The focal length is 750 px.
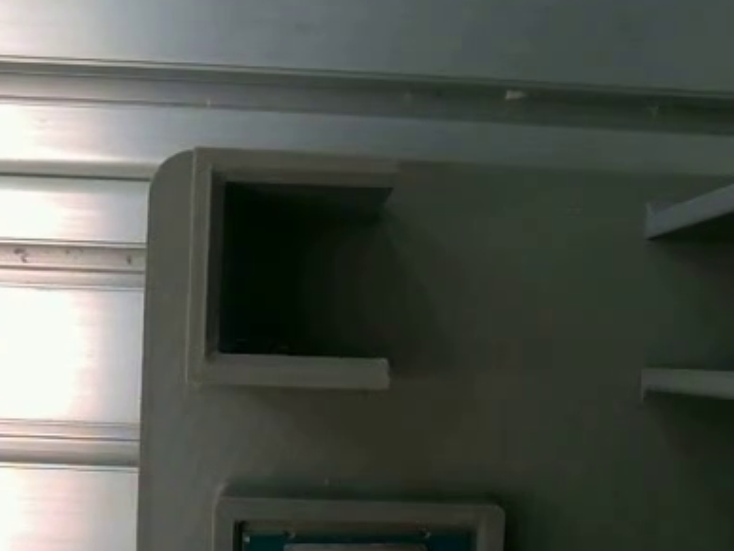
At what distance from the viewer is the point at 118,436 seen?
0.521 feet

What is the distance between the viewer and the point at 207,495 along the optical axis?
0.500 feet

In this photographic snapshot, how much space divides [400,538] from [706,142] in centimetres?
11.2

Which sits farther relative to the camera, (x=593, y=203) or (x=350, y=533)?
(x=593, y=203)

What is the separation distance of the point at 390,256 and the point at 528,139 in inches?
1.66

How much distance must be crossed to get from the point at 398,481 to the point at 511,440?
0.085 feet

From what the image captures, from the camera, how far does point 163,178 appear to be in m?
0.159

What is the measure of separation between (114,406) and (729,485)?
0.136 metres

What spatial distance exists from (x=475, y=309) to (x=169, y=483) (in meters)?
0.075

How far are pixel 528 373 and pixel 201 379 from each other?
7.6 cm

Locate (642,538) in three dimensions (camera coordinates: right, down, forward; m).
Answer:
(0.060, 0.057, 0.162)

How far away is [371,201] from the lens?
14.0 centimetres

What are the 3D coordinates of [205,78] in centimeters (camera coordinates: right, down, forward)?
(-3.6, -4.3, 16.8)

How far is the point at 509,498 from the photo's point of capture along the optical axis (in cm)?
15.9

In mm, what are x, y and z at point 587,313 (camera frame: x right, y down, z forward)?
(47, 8, 164)

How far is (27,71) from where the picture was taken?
6.46 inches

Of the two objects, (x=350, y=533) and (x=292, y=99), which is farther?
(x=292, y=99)

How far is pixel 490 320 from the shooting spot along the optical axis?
0.532 feet

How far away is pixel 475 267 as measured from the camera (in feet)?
0.535

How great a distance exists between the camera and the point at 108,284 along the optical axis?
161mm
